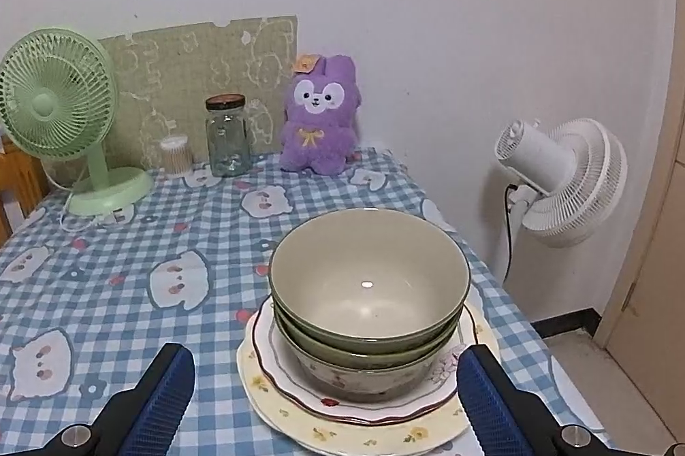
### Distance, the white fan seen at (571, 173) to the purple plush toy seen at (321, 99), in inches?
20.2 in

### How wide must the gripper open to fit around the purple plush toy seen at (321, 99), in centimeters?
12.5 cm

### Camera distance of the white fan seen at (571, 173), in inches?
28.7 in

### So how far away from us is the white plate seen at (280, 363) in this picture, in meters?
0.303 m

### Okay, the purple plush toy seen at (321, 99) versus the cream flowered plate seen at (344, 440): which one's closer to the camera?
the cream flowered plate

